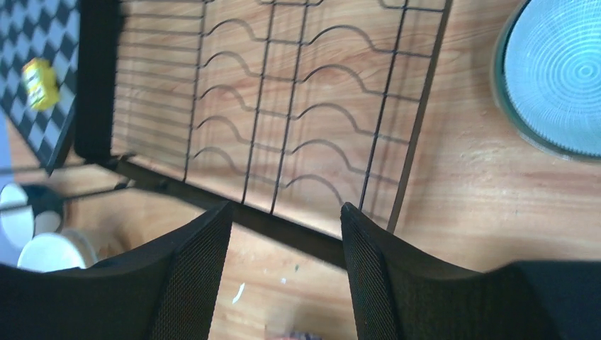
Q: What direction, left or right, puts the gripper in line with the dish rack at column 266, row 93?
A: left
Q: Would the hand remain short of the dish rack following a 30 centimeters forward move along its axis? Reply YES or NO.
A: NO
